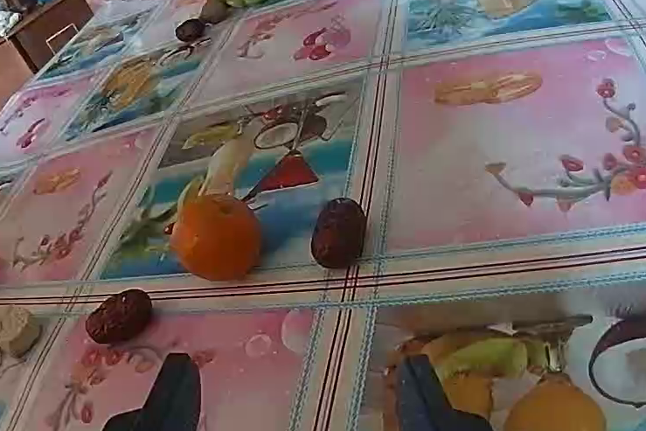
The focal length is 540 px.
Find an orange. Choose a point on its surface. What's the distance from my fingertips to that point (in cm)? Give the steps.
Where the fingertips would meet: pixel (301, 375), depth ≈ 12.9 cm
Orange: pixel (218, 237), depth ≈ 20.4 cm
Forward = object depth − fingertip depth = 20.4 − 12.9 = 7.5 cm
Right of the fingertips ≈ -3.1 cm
Down from the fingertips ≈ -3.3 cm
Distance = √(forward² + right² + down²) = √(7.5² + (-3.1)² + (-3.3)²) = 8.8 cm
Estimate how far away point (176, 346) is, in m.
0.205
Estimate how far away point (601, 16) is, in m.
0.251
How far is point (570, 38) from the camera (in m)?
0.246
